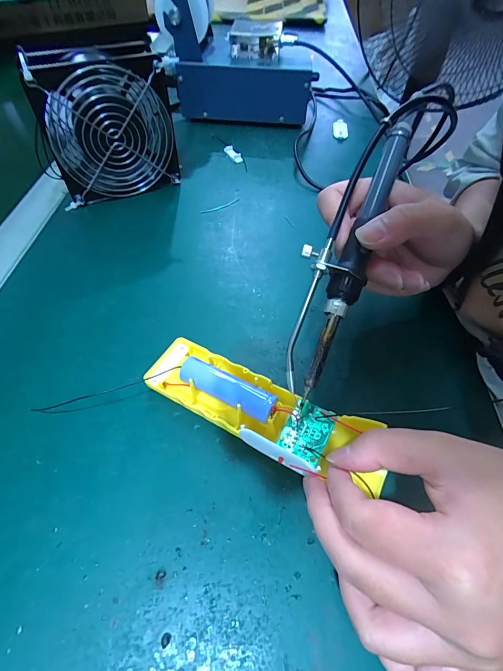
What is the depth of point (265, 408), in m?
0.198
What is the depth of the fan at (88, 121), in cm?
33.7
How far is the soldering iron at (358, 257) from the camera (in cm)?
20.2
